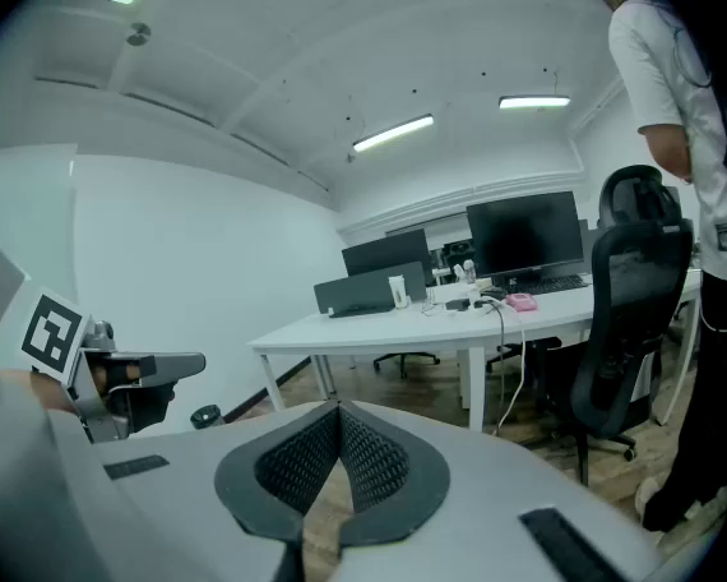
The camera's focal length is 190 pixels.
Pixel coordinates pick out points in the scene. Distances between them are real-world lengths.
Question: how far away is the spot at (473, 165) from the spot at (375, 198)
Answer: 6.4 ft

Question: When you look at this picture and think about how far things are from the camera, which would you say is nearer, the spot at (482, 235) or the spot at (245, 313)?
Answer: the spot at (482, 235)

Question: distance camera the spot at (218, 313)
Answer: 4.8 ft

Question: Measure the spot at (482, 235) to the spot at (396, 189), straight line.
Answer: 10.4 ft

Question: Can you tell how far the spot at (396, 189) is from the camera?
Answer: 11.6 ft

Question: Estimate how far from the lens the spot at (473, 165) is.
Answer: 9.8 ft

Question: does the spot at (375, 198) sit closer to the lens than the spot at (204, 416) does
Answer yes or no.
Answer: no

